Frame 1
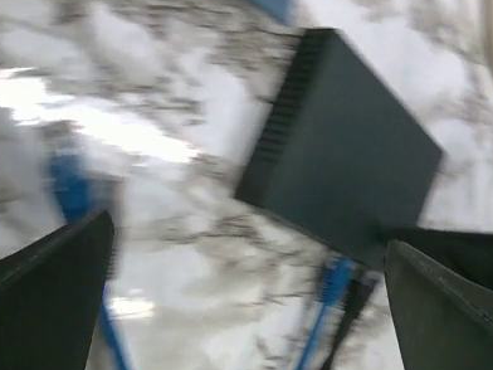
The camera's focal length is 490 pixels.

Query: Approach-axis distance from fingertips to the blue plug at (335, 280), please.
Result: 7.3 cm
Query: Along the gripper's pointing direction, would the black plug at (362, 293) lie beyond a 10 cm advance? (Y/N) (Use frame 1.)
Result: N
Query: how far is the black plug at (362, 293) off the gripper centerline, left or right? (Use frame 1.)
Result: Right: 7.2 cm
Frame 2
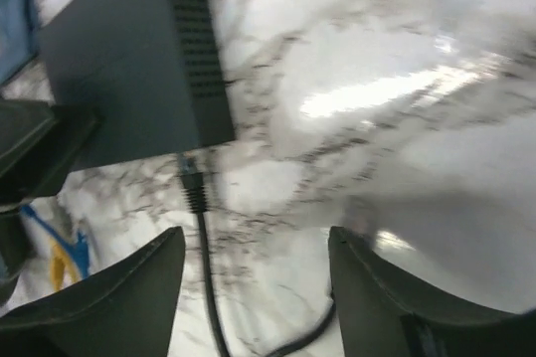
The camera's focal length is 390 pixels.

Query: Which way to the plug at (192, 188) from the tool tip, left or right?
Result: Left
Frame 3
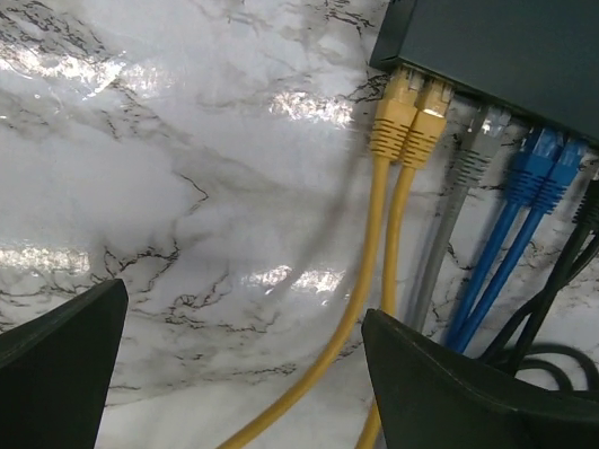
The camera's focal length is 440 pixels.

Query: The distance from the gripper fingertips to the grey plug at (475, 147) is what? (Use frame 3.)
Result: 12.3 cm
